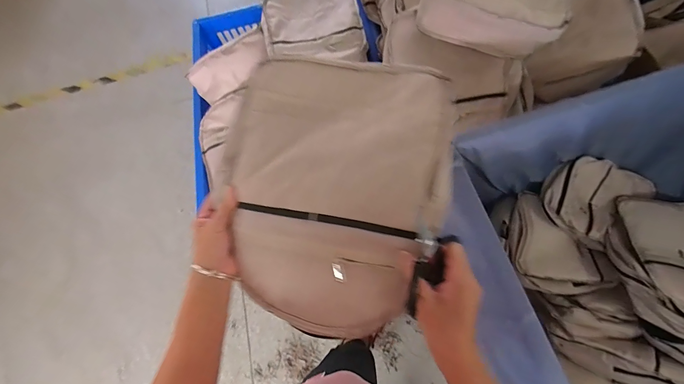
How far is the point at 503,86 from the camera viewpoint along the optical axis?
0.766 m

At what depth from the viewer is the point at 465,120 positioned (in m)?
0.789

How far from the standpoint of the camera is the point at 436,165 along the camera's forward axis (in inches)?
15.29

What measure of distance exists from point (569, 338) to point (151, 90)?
2.031m

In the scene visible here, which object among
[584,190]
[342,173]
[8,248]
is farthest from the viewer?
[8,248]

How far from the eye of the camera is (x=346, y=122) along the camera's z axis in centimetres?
42.6

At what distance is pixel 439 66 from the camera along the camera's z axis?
791mm

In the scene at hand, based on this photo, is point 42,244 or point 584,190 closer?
point 584,190

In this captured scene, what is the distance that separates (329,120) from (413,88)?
4.54 inches

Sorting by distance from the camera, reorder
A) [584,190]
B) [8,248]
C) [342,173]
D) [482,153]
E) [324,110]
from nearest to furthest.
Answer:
[342,173] → [324,110] → [482,153] → [584,190] → [8,248]

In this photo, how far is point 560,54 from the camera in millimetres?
796

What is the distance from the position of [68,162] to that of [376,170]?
5.645ft

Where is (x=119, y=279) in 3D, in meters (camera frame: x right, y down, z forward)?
(-0.976, 0.386, 1.445)

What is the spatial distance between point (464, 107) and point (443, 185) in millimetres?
473

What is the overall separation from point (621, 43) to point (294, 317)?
912mm

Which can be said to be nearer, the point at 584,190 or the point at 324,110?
the point at 324,110

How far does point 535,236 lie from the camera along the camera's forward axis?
1.017m

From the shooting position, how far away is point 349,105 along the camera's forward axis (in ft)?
1.430

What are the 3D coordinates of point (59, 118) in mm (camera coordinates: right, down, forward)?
(-1425, -372, 1659)

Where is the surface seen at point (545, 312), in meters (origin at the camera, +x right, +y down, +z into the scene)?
(0.602, 0.359, 0.975)

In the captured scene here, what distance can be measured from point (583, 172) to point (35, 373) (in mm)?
2084

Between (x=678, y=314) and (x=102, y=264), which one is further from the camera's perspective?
(x=102, y=264)

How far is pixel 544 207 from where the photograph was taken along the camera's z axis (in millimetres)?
1008
